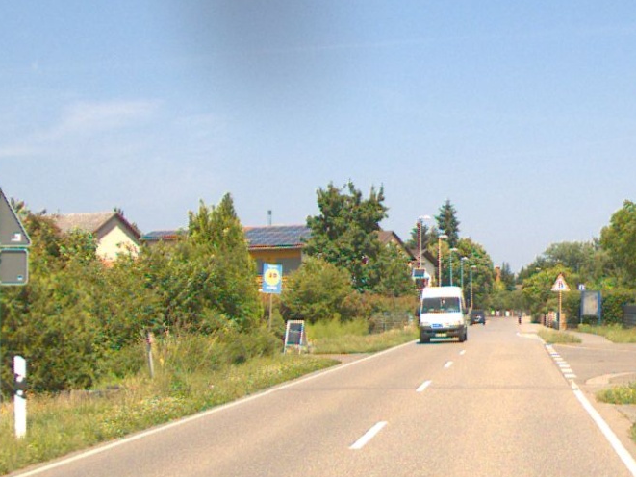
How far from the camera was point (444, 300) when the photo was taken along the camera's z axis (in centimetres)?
7071

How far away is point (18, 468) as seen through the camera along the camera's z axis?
16.2 metres

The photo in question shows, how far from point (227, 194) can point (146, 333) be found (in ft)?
80.9

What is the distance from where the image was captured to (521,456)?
1631 centimetres

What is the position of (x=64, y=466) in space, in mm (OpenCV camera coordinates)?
(-2619, 2290, 16727)

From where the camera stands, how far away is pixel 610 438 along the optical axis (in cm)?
1844

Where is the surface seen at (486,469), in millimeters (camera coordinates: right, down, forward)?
(1616, 2133, 14893)

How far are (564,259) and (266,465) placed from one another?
2223 inches

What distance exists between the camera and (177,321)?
3754cm

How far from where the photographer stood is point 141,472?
1571cm

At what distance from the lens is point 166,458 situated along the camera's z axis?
17.1m

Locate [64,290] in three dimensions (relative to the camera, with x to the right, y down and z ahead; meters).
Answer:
(-4.90, 1.00, 31.47)

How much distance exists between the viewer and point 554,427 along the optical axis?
20175 millimetres

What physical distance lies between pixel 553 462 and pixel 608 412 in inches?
316

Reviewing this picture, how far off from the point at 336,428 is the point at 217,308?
24804mm

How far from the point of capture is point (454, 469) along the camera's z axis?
14886mm

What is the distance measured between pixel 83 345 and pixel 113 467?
574 inches

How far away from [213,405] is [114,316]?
9763 millimetres
